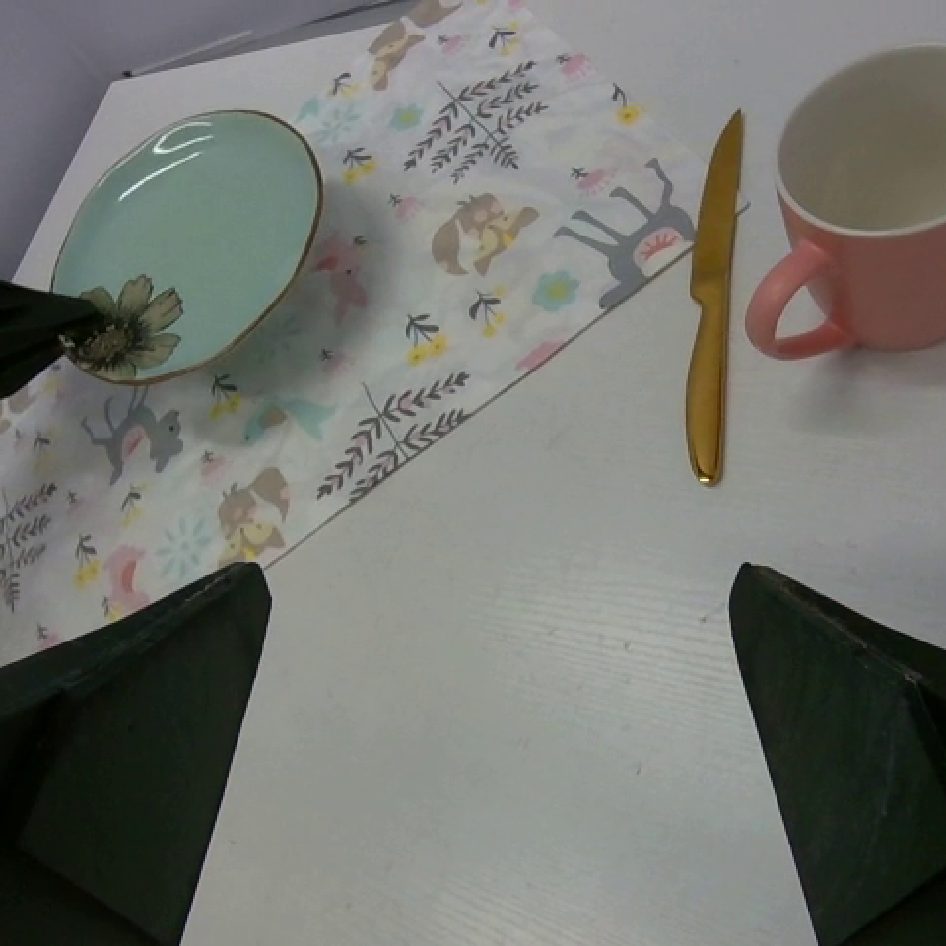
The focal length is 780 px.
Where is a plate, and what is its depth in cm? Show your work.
Location: (188, 245)
Opposite edges: (72, 358), (296, 133)
Span in pixels = √((296 − 72)² + (358 − 133)²) = 317 px
Real span ≈ 19.7 cm
Distance = focal length × real span / span in pixels = 780 × 19.7 / 317 = 48.5 cm
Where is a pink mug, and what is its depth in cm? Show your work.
Location: (905, 152)
Opposite edges: (867, 345), (925, 45)
Span in pixels = √((925 − 867)² + (345 − 45)²) = 306 px
Real span ≈ 11.2 cm
Distance = focal length × real span / span in pixels = 780 × 11.2 / 306 = 28.5 cm
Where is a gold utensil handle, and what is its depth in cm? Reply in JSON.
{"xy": [704, 395], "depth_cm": 36.6}
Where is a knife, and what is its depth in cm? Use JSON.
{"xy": [718, 217], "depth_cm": 40.1}
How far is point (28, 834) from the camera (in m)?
0.076
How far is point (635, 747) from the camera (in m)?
0.325
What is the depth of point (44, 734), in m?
0.078
